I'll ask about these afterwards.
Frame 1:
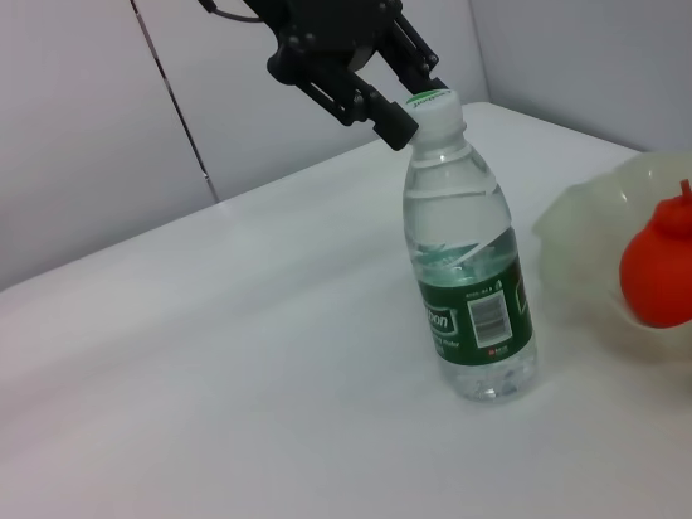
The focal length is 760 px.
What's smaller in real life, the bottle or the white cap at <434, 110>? white cap
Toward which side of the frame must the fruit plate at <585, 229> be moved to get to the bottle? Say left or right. left
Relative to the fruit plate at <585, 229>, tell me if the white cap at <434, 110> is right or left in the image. left
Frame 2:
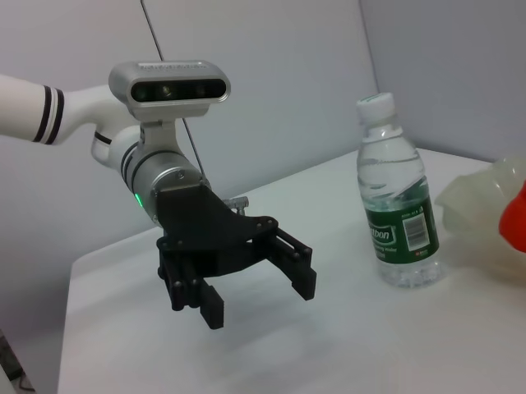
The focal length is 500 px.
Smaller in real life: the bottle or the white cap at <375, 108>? white cap
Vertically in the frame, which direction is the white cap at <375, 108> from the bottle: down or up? up
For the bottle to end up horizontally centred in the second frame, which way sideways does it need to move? left
